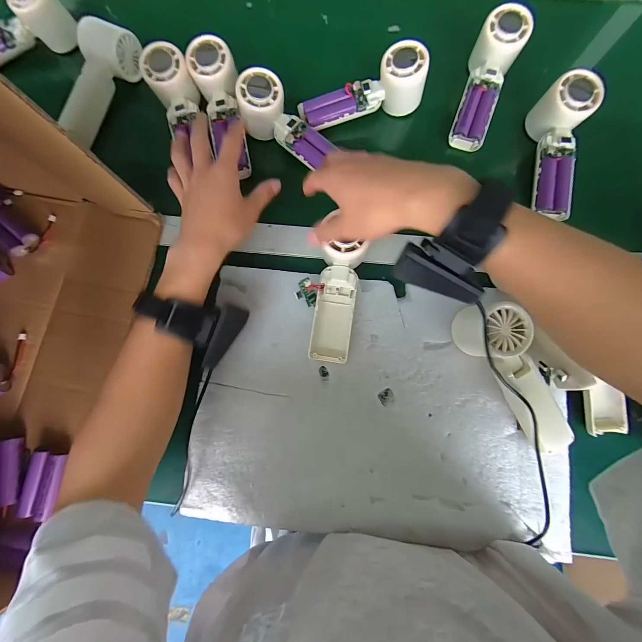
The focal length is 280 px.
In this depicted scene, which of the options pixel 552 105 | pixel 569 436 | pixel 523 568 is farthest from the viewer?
pixel 552 105

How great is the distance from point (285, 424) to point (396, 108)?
42.4 cm

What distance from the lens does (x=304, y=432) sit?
313 millimetres

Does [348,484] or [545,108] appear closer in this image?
[348,484]

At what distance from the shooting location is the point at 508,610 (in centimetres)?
18.9

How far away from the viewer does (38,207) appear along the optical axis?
0.37 metres

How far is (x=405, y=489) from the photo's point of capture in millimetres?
302

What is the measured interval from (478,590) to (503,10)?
0.60 meters

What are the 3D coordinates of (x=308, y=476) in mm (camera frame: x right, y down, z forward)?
(-14, 167, 307)

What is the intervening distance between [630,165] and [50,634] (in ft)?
3.48

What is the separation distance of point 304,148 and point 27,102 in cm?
25.4

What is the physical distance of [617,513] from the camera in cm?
19.9

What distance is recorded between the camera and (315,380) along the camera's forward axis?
0.33m

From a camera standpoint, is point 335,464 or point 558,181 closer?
point 335,464

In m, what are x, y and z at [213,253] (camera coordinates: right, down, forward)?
(-0.102, -0.064, 0.269)

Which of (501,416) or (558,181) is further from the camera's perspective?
(558,181)

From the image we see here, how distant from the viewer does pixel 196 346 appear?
0.961 feet

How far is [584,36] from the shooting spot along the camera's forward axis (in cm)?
46.8

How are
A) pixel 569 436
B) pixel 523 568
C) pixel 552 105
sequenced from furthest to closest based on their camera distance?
1. pixel 552 105
2. pixel 569 436
3. pixel 523 568

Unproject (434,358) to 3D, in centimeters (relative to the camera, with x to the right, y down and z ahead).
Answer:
(12.9, 4.3, 32.5)

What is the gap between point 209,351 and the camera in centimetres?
29.1

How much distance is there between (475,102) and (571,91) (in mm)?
104

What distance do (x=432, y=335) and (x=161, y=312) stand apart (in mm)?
280
